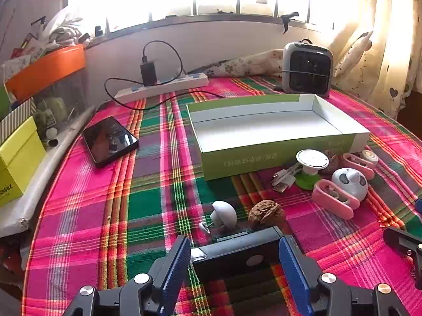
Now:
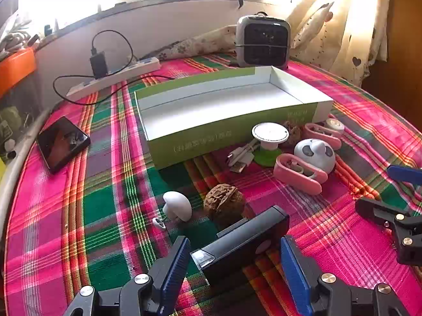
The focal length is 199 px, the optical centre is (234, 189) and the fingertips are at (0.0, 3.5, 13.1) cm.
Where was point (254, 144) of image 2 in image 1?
[296, 168]
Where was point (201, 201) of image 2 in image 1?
[245, 214]
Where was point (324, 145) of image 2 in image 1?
[359, 175]
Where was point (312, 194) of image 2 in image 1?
[344, 218]
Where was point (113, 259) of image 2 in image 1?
[154, 254]
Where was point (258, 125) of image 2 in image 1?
[302, 151]
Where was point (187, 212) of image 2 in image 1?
[233, 221]
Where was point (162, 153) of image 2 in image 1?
[213, 166]
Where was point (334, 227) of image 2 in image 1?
[361, 251]
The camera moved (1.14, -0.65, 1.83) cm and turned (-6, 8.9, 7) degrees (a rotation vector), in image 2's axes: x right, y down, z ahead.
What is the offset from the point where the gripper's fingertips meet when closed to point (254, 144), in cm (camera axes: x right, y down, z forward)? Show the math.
Same point in image 1: (296, 168)
Lens distortion: small
Corrected for the turn = (296, 168) rotated by (6, -8.9, -7) degrees = (260, 142)
Shift in x = 260 − 254 = 6 px, too small to triangulate
Estimated depth ≈ 21.0 cm
Right of the camera ≈ 2.1 cm
Down from the camera ≈ -4.9 cm
Offset = (right, down, depth) − fingertips = (2.1, -4.9, 21.0) − (0.0, 3.5, 13.1) = (2.1, -8.4, 7.9) cm
Between the fingers? no
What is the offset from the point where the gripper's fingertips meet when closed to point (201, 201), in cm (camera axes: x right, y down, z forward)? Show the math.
Same point in image 1: (245, 214)
Lens distortion: small
Corrected for the turn = (245, 214) rotated by (6, -8.9, -7) degrees = (216, 193)
Shift in x = 216 − 201 = 15 px
Pixels from centre = 216 − 234 = -18 px
Depth = (focal length × move right − pixels from centre × move ahead) / shift = (199 × 1.14 − (-18) × 1.83) / 15 = (226.86 − (-32.94)) / 15 = 259.8 / 15 = 17.3 cm
Right of the camera = (x − centre x) × depth / focal length = (201 − 234) × 17.3 / 199 = -2.9 cm
Down from the camera = (y − centre y) × depth / focal length = (201 − 189) × 17.3 / 199 = 1.0 cm
Offset = (right, down, depth) − fingertips = (-2.9, 1.0, 17.3) − (0.0, 3.5, 13.1) = (-2.9, -2.5, 4.2) cm
Between the fingers? no
